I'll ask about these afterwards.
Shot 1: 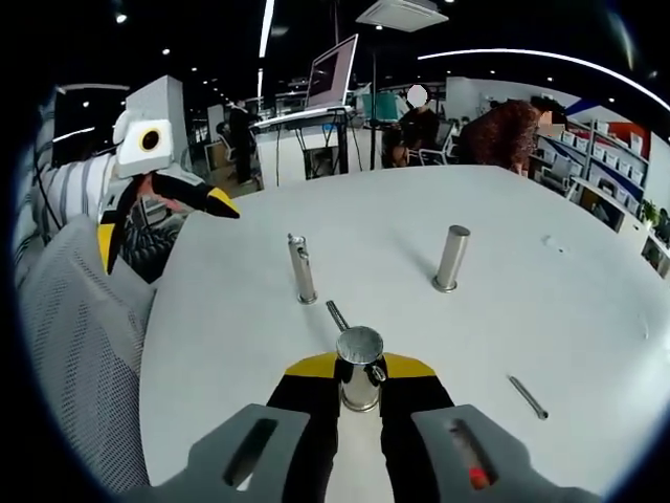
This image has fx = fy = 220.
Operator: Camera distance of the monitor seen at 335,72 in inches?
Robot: 19.9
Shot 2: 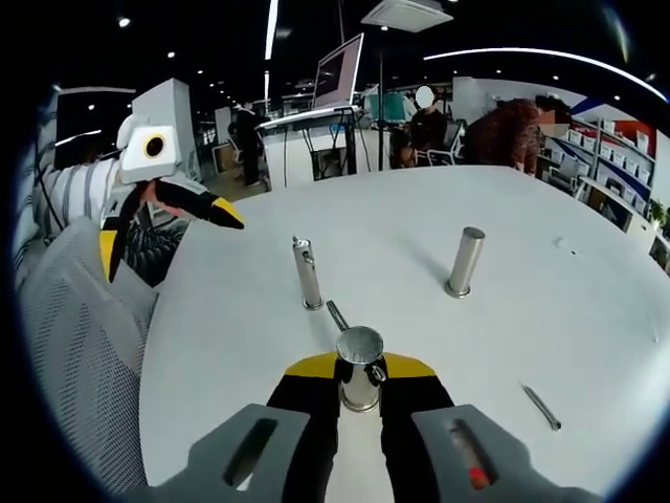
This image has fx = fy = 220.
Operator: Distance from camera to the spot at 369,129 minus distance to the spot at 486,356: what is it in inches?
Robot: 67.6
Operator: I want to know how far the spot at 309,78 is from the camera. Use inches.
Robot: 141.4
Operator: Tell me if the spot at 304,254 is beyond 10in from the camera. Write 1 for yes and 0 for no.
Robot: 0
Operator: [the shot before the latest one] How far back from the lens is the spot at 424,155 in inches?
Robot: 75.7
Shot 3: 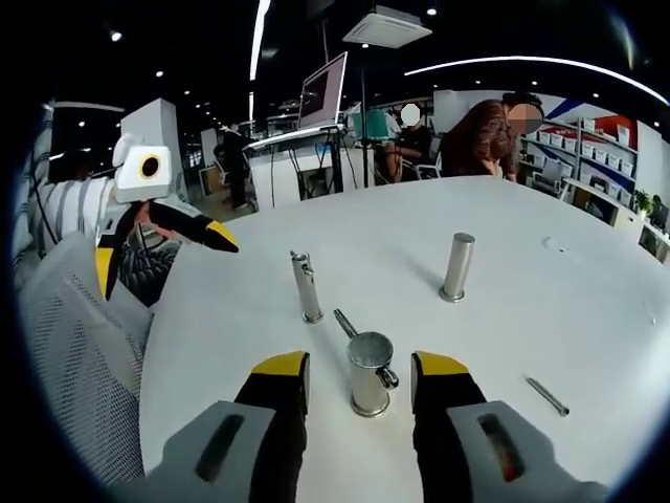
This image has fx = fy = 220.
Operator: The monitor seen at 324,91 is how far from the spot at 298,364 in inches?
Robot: 29.4
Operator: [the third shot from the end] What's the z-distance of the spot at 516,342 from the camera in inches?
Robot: 5.7
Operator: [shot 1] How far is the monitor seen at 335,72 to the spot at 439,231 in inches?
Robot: 23.2
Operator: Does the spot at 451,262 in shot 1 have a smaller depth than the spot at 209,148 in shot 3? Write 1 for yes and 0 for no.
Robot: 1
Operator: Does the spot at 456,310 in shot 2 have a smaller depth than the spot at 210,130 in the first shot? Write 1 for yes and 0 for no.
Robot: 1
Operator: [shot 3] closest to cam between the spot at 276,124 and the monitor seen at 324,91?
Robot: monitor seen at 324,91
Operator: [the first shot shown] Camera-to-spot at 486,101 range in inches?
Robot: 137.7
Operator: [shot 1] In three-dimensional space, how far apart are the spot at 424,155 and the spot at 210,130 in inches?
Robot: 164.3
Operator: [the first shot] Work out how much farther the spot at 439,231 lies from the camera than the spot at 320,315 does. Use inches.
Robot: 4.5
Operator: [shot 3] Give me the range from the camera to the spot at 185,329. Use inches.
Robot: 6.9
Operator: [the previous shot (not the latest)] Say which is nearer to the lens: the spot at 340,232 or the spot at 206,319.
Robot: spot at 206,319
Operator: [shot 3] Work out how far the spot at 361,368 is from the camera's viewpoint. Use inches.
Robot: 3.2
